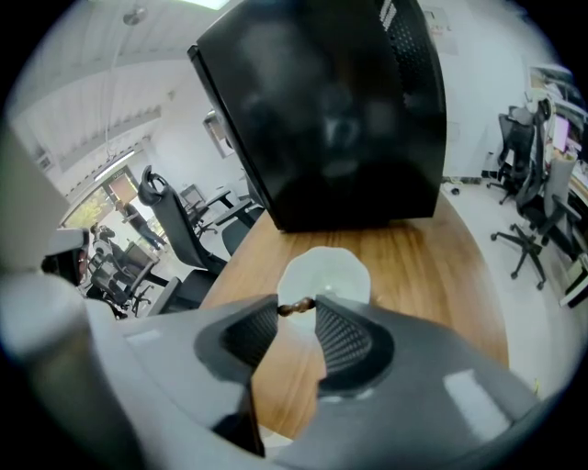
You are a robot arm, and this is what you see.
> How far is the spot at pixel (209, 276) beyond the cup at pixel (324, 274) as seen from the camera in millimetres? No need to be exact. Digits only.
628
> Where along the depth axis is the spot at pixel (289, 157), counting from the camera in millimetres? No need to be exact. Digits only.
227
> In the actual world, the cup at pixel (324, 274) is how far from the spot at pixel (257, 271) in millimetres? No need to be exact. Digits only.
182
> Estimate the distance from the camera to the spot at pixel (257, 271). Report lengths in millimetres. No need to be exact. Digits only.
311
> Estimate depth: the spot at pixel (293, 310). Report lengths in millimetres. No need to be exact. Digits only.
100
